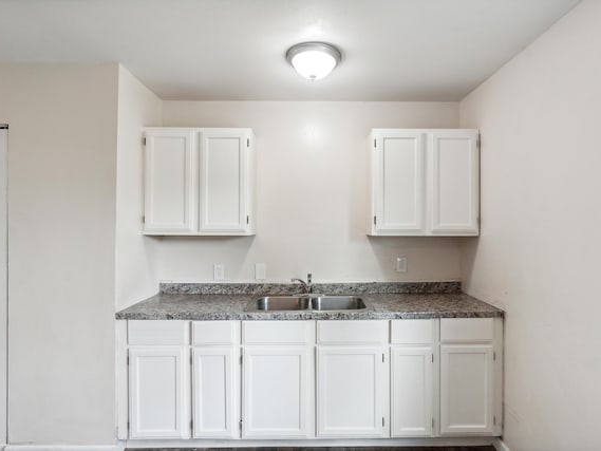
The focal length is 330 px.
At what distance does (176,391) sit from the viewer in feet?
6.75

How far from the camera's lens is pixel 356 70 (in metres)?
2.09

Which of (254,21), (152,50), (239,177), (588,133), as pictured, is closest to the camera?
(588,133)

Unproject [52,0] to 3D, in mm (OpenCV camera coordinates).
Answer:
(-1108, -1006, 1516)

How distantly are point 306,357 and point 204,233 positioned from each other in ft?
3.61

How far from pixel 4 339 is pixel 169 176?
1392 millimetres

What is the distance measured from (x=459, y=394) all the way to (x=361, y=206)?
1461mm

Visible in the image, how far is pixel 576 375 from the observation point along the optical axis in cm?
143

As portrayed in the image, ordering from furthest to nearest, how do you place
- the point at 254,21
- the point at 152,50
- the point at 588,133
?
the point at 152,50, the point at 254,21, the point at 588,133

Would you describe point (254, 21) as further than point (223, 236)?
No

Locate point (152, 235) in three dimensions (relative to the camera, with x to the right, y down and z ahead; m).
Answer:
(-1.05, 0.07, 2.39)

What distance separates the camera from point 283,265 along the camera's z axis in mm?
2665

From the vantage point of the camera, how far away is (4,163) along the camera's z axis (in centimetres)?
211

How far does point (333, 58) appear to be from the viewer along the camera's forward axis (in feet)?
6.02

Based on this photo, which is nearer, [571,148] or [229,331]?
[571,148]

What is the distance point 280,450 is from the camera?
2.08m

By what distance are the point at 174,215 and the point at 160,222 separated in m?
0.11

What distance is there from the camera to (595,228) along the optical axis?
1327mm

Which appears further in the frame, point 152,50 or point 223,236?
point 223,236

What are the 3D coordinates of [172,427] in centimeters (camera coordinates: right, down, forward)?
(-79, 125, 206)

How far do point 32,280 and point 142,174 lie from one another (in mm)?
918

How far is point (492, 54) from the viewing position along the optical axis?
1.87 metres

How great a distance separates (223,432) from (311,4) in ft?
7.91
